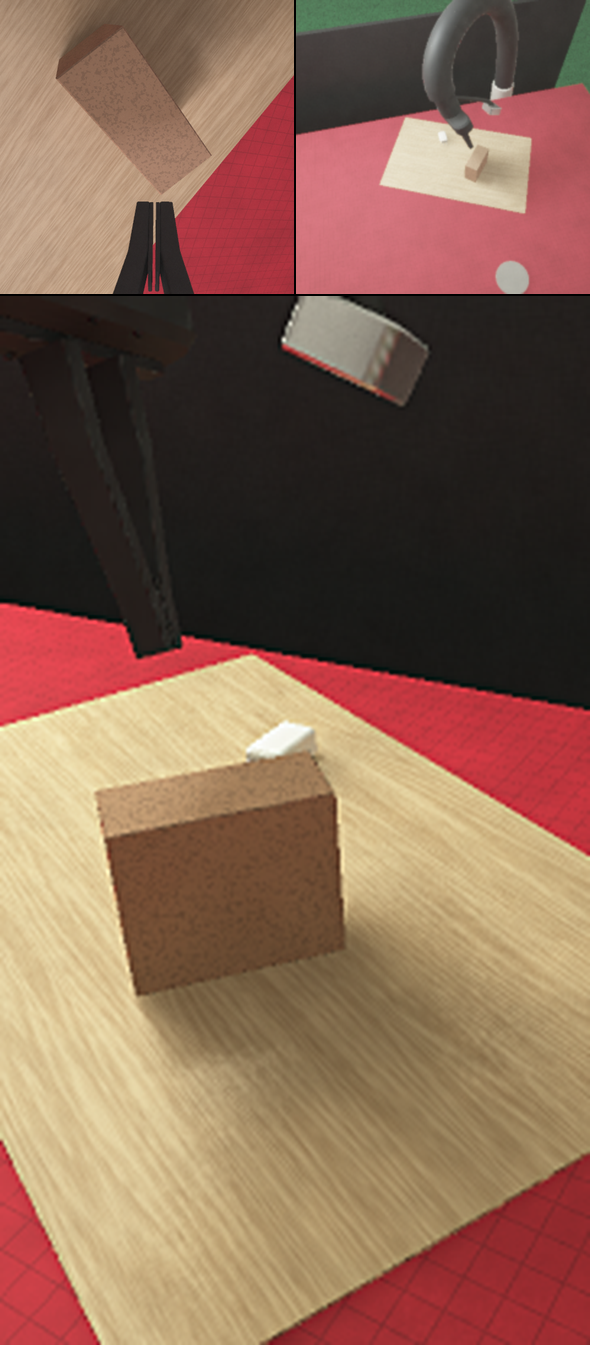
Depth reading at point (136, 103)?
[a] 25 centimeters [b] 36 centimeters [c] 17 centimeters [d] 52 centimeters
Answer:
c
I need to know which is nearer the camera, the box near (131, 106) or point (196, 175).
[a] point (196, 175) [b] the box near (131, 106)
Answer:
b
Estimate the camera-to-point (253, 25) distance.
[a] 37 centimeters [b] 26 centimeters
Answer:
b
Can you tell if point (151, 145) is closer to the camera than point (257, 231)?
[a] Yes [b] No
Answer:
a
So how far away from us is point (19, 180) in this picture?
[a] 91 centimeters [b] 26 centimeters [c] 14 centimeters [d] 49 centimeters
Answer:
b
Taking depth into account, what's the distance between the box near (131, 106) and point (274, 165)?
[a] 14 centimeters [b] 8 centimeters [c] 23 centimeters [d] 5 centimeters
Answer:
c
